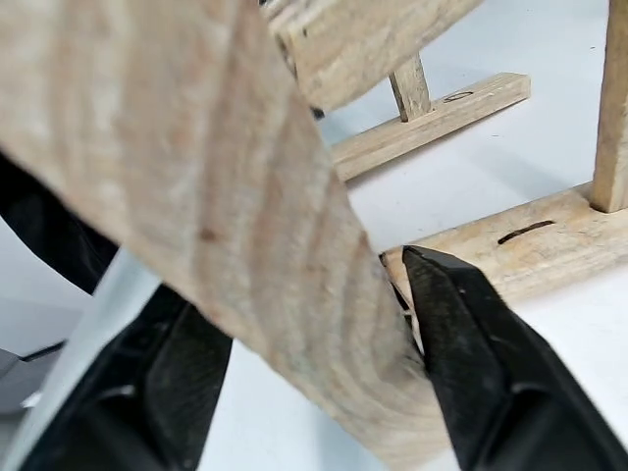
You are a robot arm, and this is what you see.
Estimate the true distance between point (x=380, y=439) and point (x=371, y=380). No need to be exact.
25 mm.
How far is point (x=397, y=357) from point (x=468, y=290)? No need to be exact.
27 mm.
Checking: how far is point (x=380, y=439) from my camera right now? No need to be exact.
87 mm.
